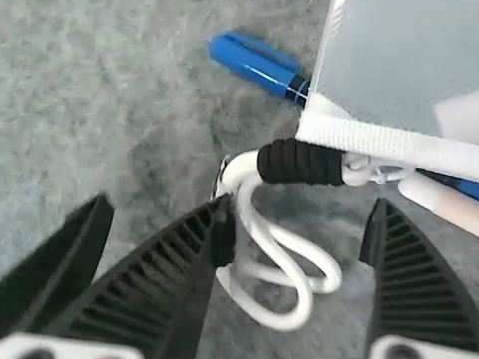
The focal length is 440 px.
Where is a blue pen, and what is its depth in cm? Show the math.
Location: (247, 56)
Endpoints: (211, 40), (308, 88)
Apparent size = √((308 - 211)² + (88 - 40)²) = 108 px
True size ≈ 4.8 cm
Depth = focal length × true size / apparent size = 440 × 4.8 / 108 = 19.6 cm
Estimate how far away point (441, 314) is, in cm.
8.6
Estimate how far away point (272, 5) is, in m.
0.20
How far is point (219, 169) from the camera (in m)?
0.20
